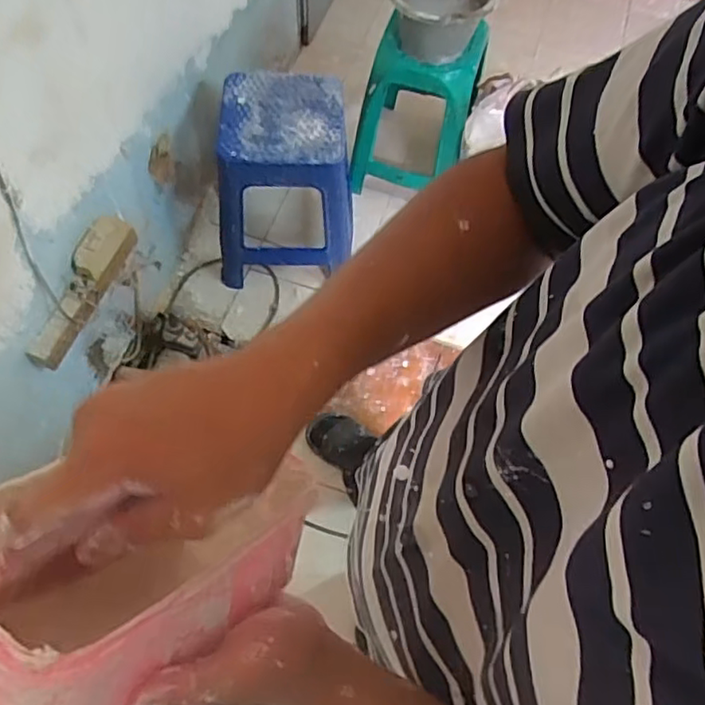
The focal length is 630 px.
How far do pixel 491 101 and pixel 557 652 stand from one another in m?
1.49

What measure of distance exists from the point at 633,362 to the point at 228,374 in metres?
0.17

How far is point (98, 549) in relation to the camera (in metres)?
0.30

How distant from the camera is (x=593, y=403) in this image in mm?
247

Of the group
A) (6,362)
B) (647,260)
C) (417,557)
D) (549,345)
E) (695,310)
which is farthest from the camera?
(6,362)

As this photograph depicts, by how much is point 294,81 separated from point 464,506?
49.58 inches

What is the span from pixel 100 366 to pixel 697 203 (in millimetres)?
1400

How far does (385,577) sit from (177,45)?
1.45 meters

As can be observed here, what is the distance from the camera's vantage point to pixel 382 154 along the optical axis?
2.14 m

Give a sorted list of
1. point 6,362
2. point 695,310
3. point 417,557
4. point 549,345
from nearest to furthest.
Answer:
point 695,310 → point 549,345 → point 417,557 → point 6,362

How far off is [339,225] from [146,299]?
514 mm

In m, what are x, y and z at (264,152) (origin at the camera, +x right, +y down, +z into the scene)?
(-0.188, -0.426, 1.303)

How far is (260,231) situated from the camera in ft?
5.65

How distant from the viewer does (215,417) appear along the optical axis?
278 mm

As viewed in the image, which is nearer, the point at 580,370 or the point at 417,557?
the point at 580,370

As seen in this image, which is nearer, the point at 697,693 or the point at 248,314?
the point at 697,693

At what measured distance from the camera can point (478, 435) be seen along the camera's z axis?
32.5 centimetres

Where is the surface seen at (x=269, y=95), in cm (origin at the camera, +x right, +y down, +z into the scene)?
(-18.3, -57.0, 134.8)

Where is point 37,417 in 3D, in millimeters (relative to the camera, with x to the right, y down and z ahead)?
(-596, 119, 1197)

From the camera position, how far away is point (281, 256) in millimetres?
1575

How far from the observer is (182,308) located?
1.60 meters

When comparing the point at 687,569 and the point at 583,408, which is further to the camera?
the point at 583,408

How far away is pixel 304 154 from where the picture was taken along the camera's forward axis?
131.3 centimetres
